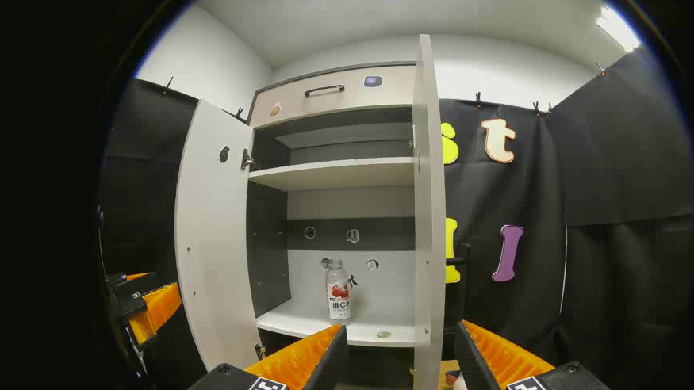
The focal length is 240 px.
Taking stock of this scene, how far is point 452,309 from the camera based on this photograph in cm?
77.4

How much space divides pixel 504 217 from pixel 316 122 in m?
0.793

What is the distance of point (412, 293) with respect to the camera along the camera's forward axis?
1.989ft

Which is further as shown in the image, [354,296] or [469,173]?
[469,173]

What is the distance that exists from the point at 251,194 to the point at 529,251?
3.397 feet

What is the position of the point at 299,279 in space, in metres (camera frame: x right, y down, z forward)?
(-0.160, 0.290, 0.706)

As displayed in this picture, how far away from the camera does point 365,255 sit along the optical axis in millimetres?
664

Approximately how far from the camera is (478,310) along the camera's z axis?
750 millimetres

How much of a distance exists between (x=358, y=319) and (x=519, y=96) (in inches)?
52.35

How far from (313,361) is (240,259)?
0.517 meters

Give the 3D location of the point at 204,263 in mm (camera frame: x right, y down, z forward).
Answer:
(-311, 134, 412)

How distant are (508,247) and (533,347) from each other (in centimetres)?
61.0

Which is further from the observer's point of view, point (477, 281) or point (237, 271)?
point (477, 281)

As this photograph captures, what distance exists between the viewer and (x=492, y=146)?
0.868 meters

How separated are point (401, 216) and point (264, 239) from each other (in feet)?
1.304

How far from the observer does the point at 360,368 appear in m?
0.492

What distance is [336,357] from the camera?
0.103 metres

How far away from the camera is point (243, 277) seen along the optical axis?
52.8cm

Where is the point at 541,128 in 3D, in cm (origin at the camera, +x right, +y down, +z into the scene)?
(87.8, -44.4, 81.8)

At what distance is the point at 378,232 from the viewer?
2.184 feet
